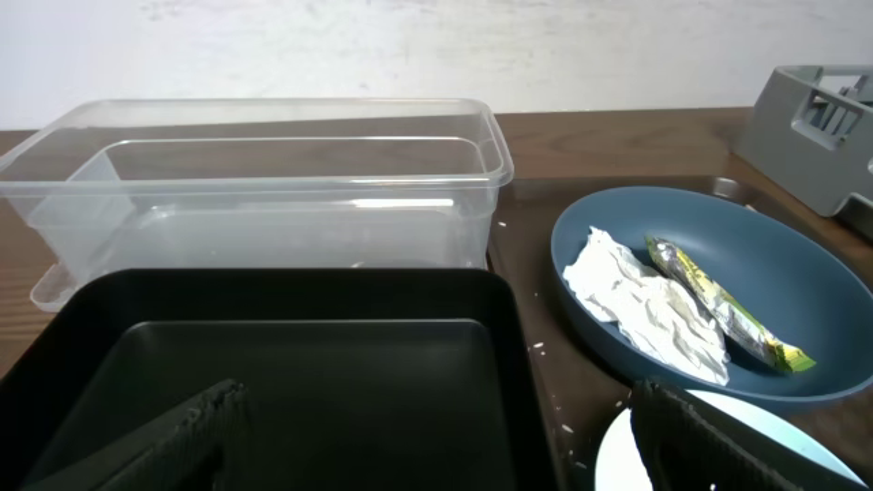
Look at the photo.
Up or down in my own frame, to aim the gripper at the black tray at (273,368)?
down
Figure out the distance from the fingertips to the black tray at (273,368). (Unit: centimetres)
21.1
